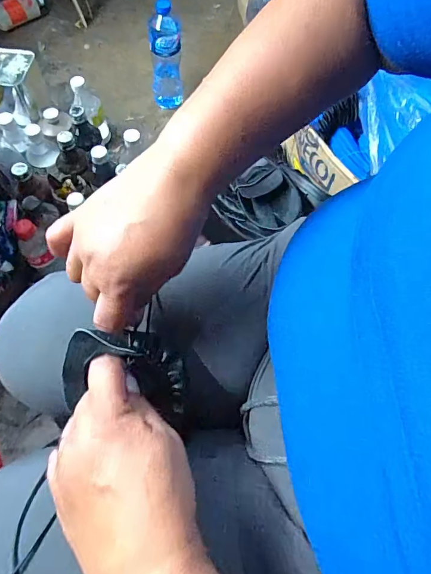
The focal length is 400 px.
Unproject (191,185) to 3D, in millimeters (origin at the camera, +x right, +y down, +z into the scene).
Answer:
(-16, -68, 249)

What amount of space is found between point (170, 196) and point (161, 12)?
738 millimetres

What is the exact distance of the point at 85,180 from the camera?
30.11 inches

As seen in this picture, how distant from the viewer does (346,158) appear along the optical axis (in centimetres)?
69.8

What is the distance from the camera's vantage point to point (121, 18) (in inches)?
41.15

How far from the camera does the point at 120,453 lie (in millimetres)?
242

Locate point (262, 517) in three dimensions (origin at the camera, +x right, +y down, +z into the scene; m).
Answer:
(0.031, 0.153, 0.311)

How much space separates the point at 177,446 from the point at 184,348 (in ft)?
0.297

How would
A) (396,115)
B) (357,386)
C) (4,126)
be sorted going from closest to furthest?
(357,386), (396,115), (4,126)

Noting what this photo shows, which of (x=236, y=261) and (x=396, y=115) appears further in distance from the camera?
(x=396, y=115)

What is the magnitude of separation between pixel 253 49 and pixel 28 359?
1.041ft

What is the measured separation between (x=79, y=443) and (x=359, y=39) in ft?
0.987

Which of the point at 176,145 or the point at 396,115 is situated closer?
the point at 176,145

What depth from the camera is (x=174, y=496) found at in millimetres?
242

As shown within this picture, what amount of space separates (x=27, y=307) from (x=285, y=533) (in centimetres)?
27.1

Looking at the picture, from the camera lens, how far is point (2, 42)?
101.8 centimetres

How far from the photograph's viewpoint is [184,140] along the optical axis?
0.873 feet

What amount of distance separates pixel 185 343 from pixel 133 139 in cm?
52.4

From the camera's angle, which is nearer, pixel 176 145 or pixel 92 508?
pixel 92 508

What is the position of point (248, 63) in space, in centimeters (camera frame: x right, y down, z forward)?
(2.2, -15.0, 24.4)

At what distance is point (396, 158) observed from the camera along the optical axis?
0.224 m

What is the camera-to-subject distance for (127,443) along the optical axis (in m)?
0.245

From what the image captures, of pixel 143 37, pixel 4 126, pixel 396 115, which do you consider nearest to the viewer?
pixel 396 115
